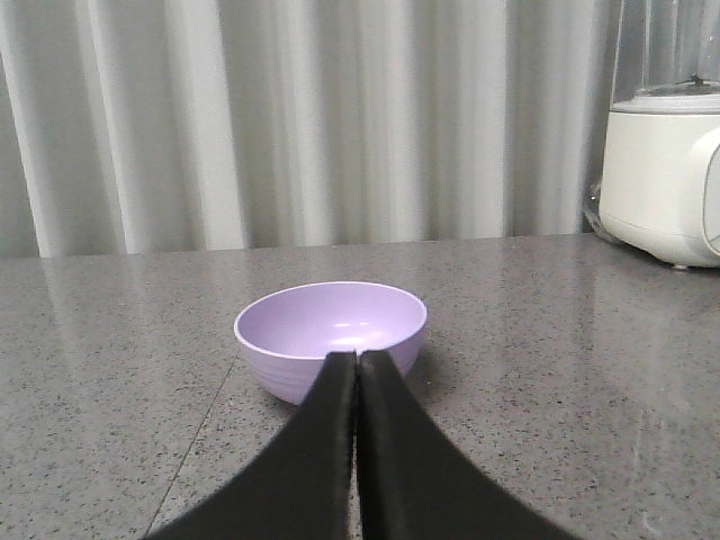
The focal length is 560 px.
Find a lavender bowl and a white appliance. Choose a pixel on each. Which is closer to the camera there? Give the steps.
Lavender bowl: at (286, 331), depth ~ 42.7 cm
White appliance: at (660, 169), depth ~ 57.9 cm
Comparison: 42.7 < 57.9
Closer: lavender bowl
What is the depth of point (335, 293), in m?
0.445
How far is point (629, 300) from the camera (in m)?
0.531
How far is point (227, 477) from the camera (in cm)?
31.5
